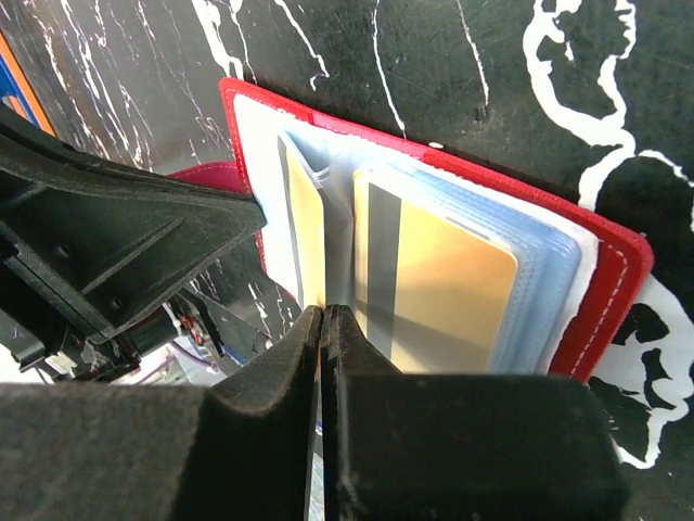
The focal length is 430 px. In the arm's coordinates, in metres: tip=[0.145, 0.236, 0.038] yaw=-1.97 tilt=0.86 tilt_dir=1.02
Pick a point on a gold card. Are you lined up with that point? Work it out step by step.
Gold card: pixel (435, 284)
Spot straight below the gripper: (345, 298)
Offset right in the image ≈ 0.032 m
Offset up in the image ≈ 0.031 m
Image right, in the arm's axes = (cos(yaw), sin(yaw)) = (cos(-1.97), sin(-1.97)) = (-0.389, -0.921)
Image up, in the arm's axes = (-sin(yaw), cos(yaw)) = (0.921, -0.389)
Move = offset right × image right + offset up × image up = 0.032 × (-0.389, -0.921) + 0.031 × (0.921, -0.389) = (0.016, -0.042) m
New position = tip + move = (0.145, 0.236) + (0.016, -0.042) = (0.161, 0.194) m
Distance to move = √(0.016² + (-0.042)²) = 0.045 m
Lined up (within 0.02 m)? 0.045 ≥ 0.02, so no
